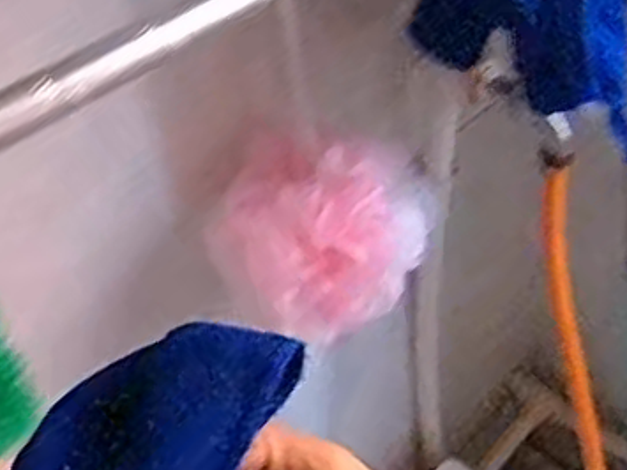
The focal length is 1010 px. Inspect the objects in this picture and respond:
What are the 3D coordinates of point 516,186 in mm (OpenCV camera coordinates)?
(193, -47, 942)

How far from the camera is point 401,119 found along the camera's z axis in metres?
0.743

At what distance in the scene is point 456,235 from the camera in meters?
0.987

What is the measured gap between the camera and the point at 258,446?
0.355 metres

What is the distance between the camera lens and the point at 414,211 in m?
0.592

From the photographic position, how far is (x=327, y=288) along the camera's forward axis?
588mm

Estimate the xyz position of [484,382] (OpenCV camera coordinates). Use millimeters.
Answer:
(173, 145, 1014)

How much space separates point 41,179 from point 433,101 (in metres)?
0.320

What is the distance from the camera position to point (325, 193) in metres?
0.572

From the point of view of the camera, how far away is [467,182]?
972 mm

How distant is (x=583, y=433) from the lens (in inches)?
32.95

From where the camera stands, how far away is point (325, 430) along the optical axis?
90.2cm

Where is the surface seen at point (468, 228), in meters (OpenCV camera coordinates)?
(0.154, -0.008, 0.985)
